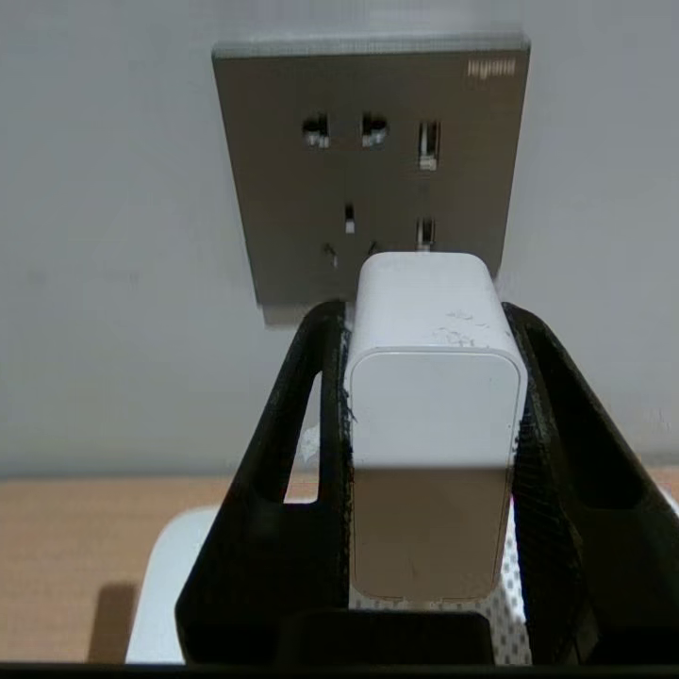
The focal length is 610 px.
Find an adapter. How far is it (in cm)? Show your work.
Position in the image: (435, 415)
Edges: (351, 428), (519, 428)
Apparent size = 519 - 351 = 168 px
Physical size ≈ 2.4 cm
Depth = focal length · physical size / apparent size = 610 · 2.4 / 168 = 8.7 cm
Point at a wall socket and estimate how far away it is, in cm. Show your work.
Position in the image: (371, 171)
Edges: (235, 186), (513, 173)
Apparent size = √((513 - 235)² + (186 - 173)²) = 278 px
Physical size ≈ 8.0 cm
Depth = focal length · physical size / apparent size = 610 · 8.0 / 278 = 17.6 cm
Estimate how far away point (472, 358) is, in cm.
8.2
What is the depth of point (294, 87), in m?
0.16
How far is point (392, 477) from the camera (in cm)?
9.2
